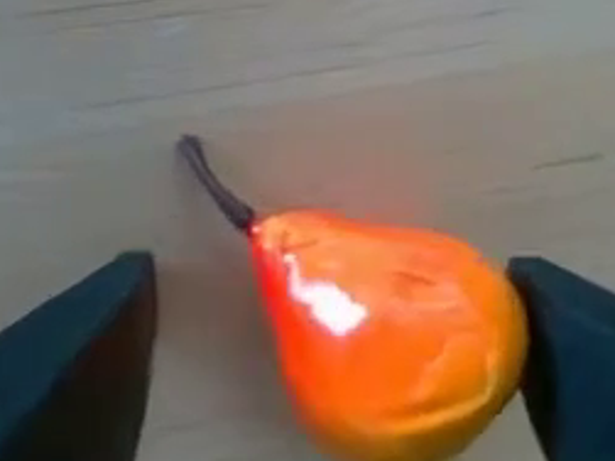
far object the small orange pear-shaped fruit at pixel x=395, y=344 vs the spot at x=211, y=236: the spot at x=211, y=236
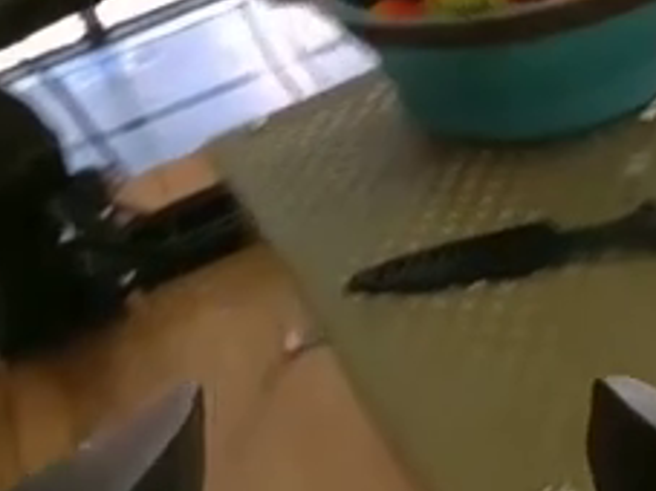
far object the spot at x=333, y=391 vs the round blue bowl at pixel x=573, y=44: the spot at x=333, y=391
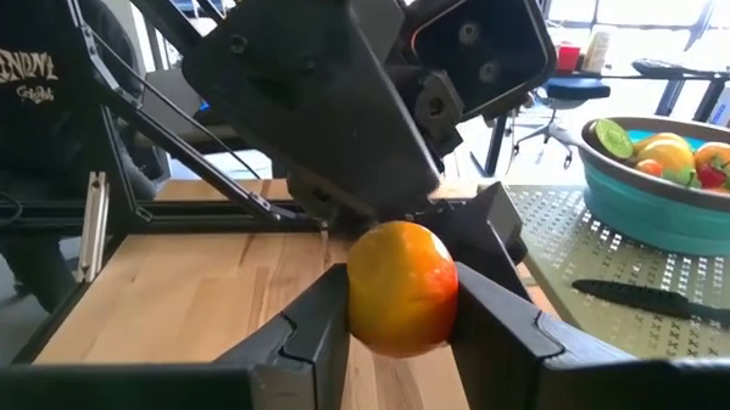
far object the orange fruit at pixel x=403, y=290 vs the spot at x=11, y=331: the spot at x=11, y=331
